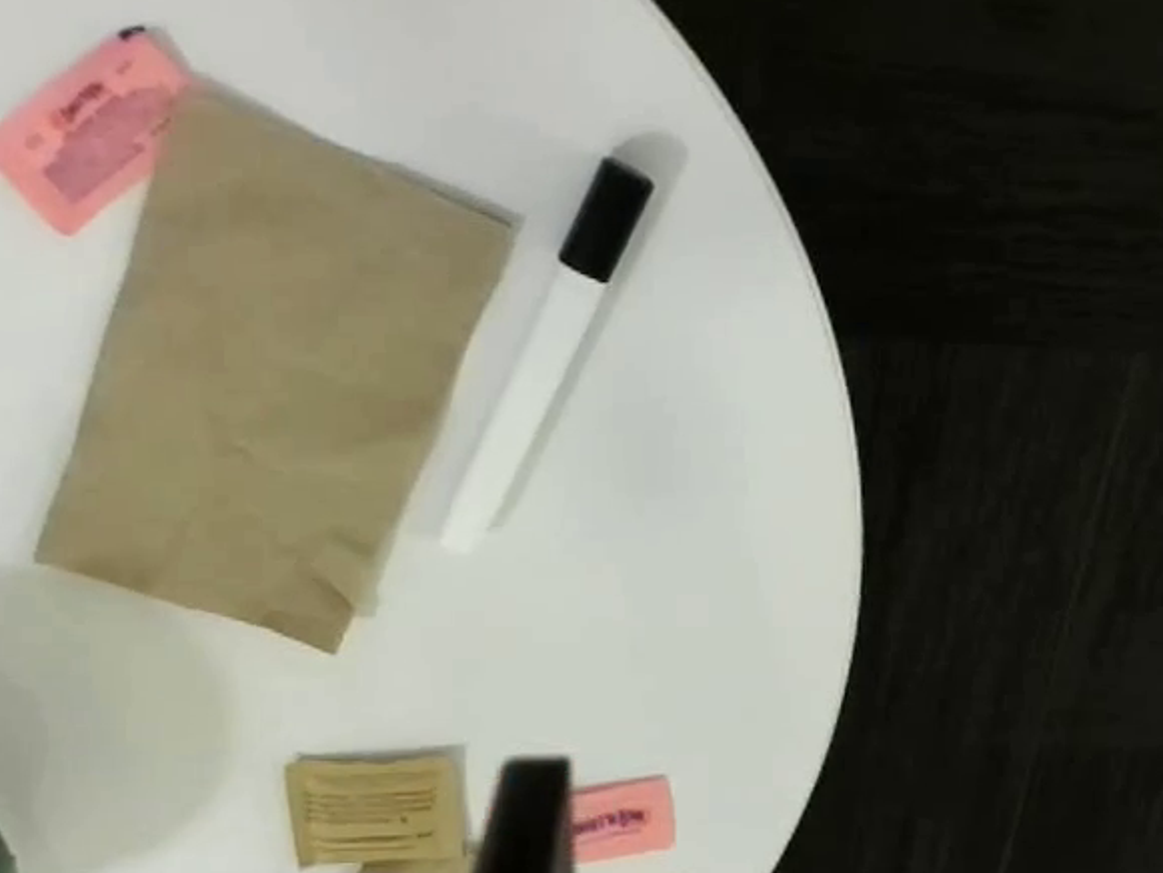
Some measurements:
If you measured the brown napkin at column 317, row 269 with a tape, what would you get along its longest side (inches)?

6.4

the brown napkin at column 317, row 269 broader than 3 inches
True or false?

true

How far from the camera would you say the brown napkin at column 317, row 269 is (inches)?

18.4

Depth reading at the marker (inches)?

18.1

